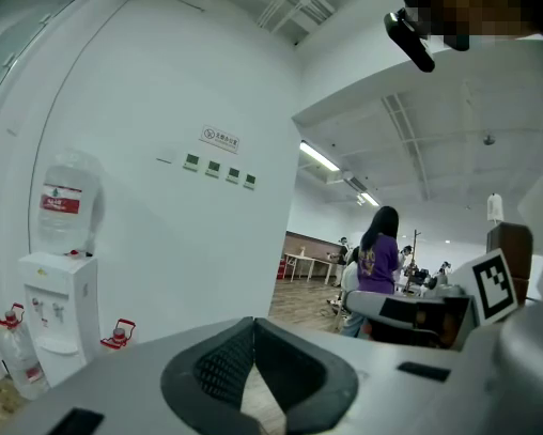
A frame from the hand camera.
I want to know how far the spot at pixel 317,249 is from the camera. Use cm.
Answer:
582.6
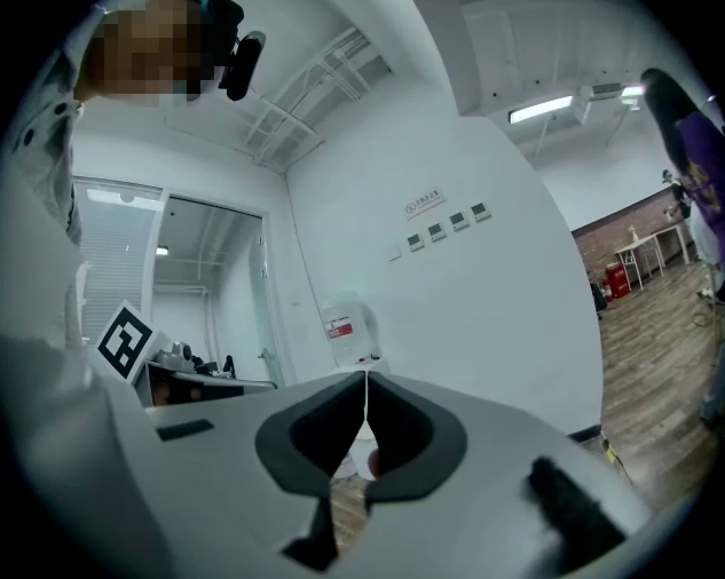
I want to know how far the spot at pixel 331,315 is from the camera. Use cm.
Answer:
100.7
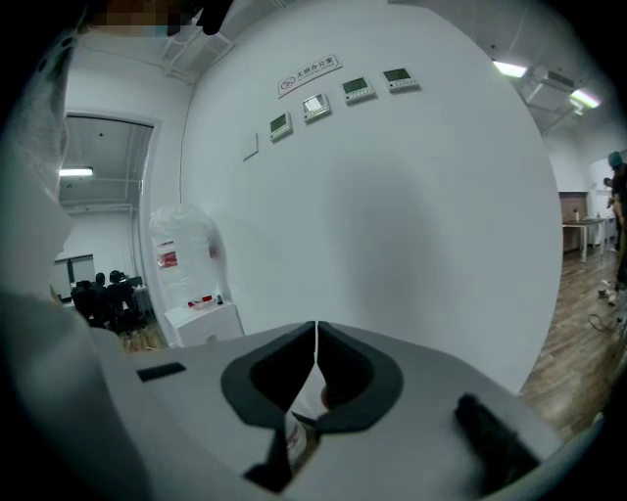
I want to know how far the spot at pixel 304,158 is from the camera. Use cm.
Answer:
38.8
